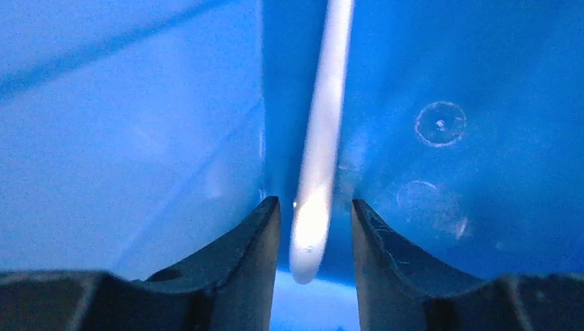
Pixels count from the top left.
Question: Does the camera see the spot at (483, 203) at a greater distance than the spot at (287, 279)? (Y/N)
Answer: N.

Question: Find the distance between the spot at (73, 325) and the camera. Use centimeters.
Answer: Close to 3.3 cm.

Question: Of the spot at (349, 42) and the spot at (168, 330), which lies nearer to the camera?
Answer: That would be the spot at (168, 330).

